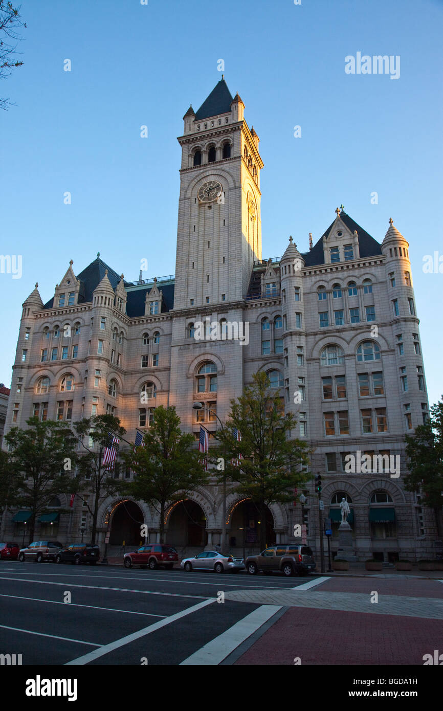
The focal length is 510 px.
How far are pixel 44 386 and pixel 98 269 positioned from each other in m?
16.6

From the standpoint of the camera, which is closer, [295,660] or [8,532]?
[295,660]

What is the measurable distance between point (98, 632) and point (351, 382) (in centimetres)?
3807

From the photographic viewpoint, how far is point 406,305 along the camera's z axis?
45.0 meters

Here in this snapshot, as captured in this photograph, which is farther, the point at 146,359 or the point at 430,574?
the point at 146,359

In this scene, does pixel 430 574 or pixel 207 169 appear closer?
pixel 430 574

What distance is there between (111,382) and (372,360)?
92.8 feet

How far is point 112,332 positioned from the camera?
58.0m

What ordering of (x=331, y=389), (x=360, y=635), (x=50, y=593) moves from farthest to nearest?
1. (x=331, y=389)
2. (x=50, y=593)
3. (x=360, y=635)

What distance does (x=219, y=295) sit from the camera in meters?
55.8

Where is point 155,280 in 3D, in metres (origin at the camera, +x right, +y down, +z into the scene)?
(-8.17, -9.31, 63.19)

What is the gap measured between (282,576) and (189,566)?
20.2ft

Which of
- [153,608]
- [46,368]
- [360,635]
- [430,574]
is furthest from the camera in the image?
[46,368]

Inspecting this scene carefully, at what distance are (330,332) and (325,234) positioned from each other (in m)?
11.5

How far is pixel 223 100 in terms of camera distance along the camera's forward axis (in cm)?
6738

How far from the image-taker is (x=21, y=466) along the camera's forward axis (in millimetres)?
46031

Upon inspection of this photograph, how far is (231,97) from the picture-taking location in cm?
6738

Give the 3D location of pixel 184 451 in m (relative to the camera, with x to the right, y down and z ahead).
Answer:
(-2.94, 7.59, 40.56)

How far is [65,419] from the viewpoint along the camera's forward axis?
5572cm

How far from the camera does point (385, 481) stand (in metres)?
41.6

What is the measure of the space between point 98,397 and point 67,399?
4.77 meters

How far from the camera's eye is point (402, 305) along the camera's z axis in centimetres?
4494

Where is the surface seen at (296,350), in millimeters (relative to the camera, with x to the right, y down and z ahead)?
(6977, -449, 47375)
